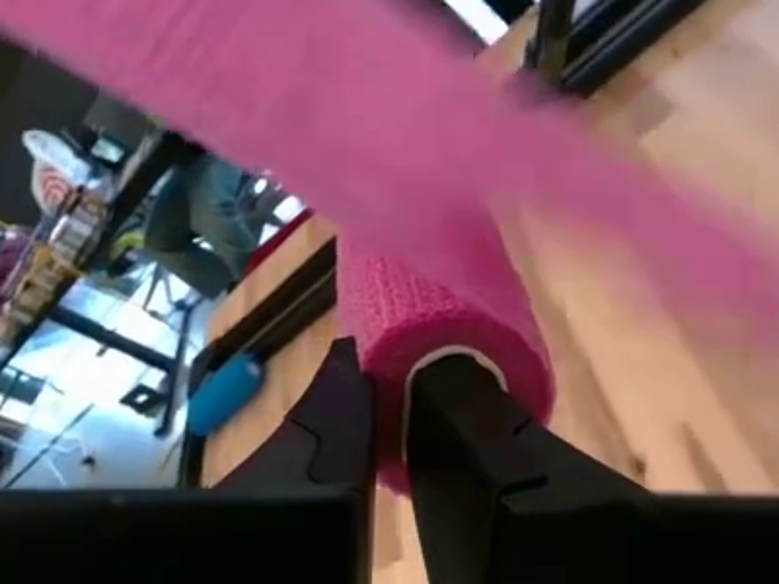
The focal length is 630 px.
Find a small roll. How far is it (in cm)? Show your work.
Location: (409, 322)
Edges: (362, 367), (516, 331)
Size in the image = √((516 − 362)² + (367 − 331)²) = 158 px
Physical size ≈ 2.3 cm
Depth = focal length × physical size ÷ size in the image = 630 × 2.3 ÷ 158 = 9.2 cm
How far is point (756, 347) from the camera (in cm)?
30.8
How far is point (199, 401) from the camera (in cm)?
72.2
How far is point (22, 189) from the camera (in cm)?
387.7
